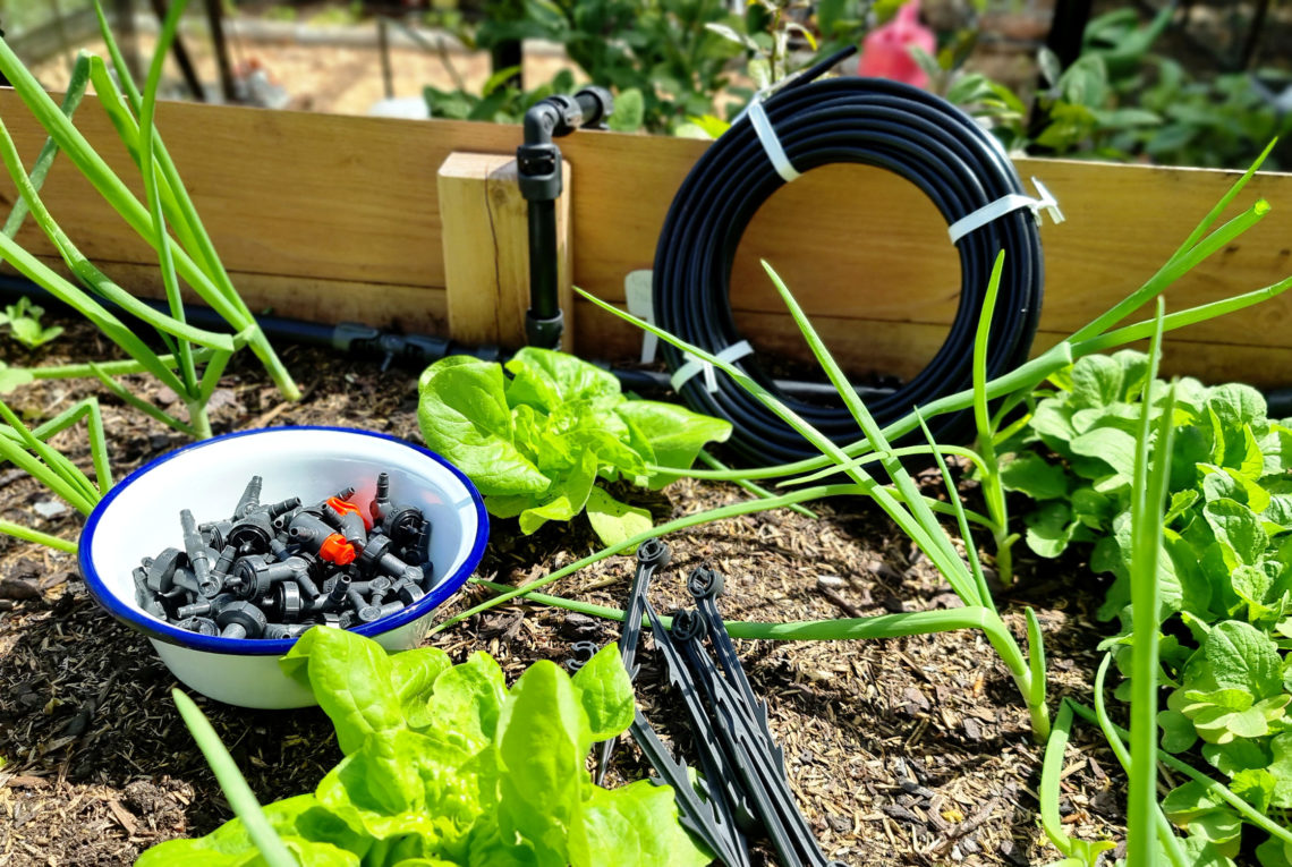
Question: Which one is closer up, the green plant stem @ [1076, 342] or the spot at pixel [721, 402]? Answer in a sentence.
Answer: Of the green plant stem @ [1076, 342] and the spot at pixel [721, 402], the one in front from the camera's view is the green plant stem @ [1076, 342].

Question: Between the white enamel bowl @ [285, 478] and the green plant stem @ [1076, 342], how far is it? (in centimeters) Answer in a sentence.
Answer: The distance from the green plant stem @ [1076, 342] to the white enamel bowl @ [285, 478] is 47.9 centimetres.

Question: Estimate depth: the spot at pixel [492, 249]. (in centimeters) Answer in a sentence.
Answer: Relative to the camera, the spot at pixel [492, 249] sits at a depth of 101.2 centimetres.

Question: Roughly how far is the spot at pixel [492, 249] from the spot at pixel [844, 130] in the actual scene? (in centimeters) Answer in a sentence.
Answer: The actual distance between the spot at pixel [492, 249] and the spot at pixel [844, 130] is close to 26.7 centimetres.

